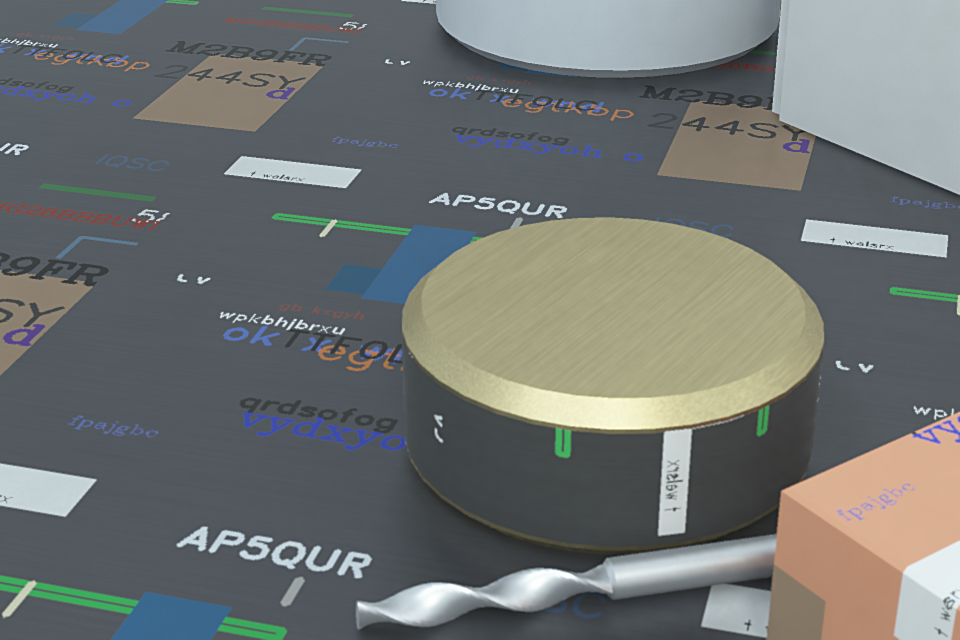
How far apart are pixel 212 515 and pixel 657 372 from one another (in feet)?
0.306

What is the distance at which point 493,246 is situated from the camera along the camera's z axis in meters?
0.358

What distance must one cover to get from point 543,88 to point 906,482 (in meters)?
0.285

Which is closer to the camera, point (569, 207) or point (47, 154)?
point (569, 207)

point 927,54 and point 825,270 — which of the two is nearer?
point 825,270

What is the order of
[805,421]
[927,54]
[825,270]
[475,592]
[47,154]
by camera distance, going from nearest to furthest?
[475,592]
[805,421]
[825,270]
[927,54]
[47,154]

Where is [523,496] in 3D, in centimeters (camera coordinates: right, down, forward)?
(0.8, 3.3, 31.3)

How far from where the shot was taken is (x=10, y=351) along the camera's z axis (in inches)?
15.33

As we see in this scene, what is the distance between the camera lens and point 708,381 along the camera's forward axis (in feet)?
1.011

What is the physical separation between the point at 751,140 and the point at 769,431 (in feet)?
0.662

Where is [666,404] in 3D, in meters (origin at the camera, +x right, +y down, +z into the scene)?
(0.034, 0.015, 0.303)

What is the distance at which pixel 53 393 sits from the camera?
14.67 inches

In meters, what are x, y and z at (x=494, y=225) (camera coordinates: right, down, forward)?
(0.004, -0.025, 0.448)

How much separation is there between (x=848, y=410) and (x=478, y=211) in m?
0.131

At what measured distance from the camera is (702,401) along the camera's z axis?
0.305 metres

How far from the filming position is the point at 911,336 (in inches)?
15.51

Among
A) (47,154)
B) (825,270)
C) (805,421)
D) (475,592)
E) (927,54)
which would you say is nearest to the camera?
(475,592)

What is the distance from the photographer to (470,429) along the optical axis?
1.030ft

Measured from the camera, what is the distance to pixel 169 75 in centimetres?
54.9

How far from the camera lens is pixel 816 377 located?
0.325m

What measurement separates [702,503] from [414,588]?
0.056m

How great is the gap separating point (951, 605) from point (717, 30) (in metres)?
0.325
